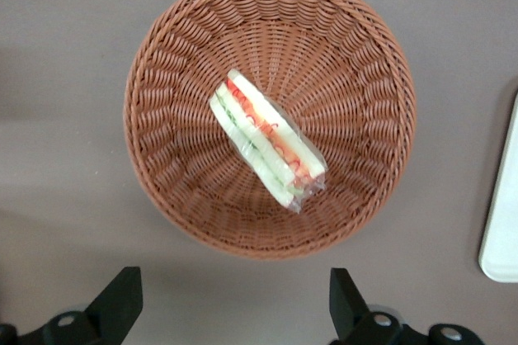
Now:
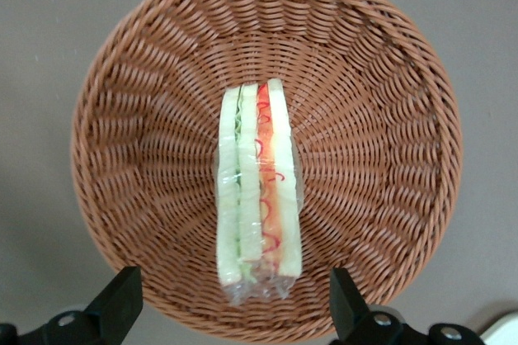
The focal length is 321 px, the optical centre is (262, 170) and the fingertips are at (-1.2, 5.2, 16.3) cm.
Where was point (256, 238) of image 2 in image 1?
[285, 168]
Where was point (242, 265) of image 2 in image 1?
[288, 189]
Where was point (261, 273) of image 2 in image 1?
[302, 185]
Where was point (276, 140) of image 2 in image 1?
[257, 106]
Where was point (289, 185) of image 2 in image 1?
[284, 126]
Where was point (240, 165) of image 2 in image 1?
[248, 137]
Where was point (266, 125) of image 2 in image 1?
[246, 102]
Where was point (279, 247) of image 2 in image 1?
[300, 163]
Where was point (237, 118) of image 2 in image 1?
[227, 112]
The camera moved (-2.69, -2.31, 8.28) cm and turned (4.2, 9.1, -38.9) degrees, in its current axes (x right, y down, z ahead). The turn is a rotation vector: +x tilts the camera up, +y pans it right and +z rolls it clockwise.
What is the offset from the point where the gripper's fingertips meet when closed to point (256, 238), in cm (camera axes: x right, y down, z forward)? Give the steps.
Match in image 1: (285, 168)
Lens distortion: small
Corrected for the turn = (285, 168) rotated by (-4.2, -9.1, 38.9) degrees = (226, 188)
Disparity in y = 188 - 238 = -50 px
Pixels from centre = 188 - 170 = 18 px
Depth = (focal length * move down - pixels from centre * move ahead) / disparity = (321 * (-2.31) - 18 * 8.28) / (-50) = (-741.51 - 149.04) / (-50) = -890.55 / (-50) = 17.8 cm
Right of the camera = (x - centre x) * depth / focal length = (256 - 262) * 17.8 / 321 = -0.3 cm
Down from the camera = (y - centre y) * depth / focal length = (238 - 170) * 17.8 / 321 = 3.8 cm
Offset = (right, down, depth) - fingertips = (-0.3, 3.8, 17.8) - (-1.2, 5.2, 16.3) = (0.9, -1.4, 1.5) cm
Is that point where the fingertips would close? no
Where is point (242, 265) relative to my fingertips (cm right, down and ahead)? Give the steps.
Match in image 1: (288, 189)
Lens distortion: small
Corrected for the turn = (288, 189) rotated by (-4.2, -9.1, 38.9) degrees = (215, 207)
Disparity in y = 207 - 265 = -58 px
Pixels from centre = 207 - 170 = 37 px
Depth = (focal length * move down - pixels from centre * move ahead) / disparity = (321 * (-2.31) - 37 * 8.28) / (-58) = (-741.51 - 306.36) / (-58) = -1047.87 / (-58) = 18.1 cm
Right of the camera = (x - centre x) * depth / focal length = (242 - 262) * 18.1 / 321 = -1.1 cm
Down from the camera = (y - centre y) * depth / focal length = (265 - 170) * 18.1 / 321 = 5.4 cm
Offset = (right, down, depth) - fingertips = (-1.1, 5.4, 18.1) - (-1.2, 5.2, 16.3) = (0.1, 0.2, 1.8) cm
Is that point where the fingertips would close? no
